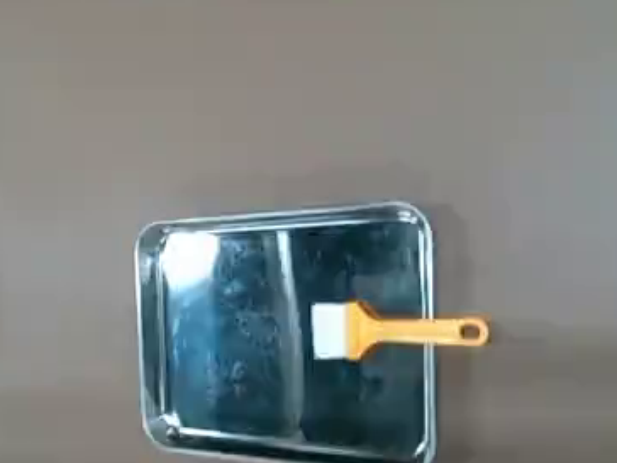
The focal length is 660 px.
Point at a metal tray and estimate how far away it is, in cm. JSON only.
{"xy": [234, 382], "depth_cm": 57.1}
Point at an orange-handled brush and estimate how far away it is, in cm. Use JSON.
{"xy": [346, 329], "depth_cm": 51.1}
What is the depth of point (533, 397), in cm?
45.4
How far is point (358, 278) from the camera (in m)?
0.509
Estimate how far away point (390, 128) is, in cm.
49.2
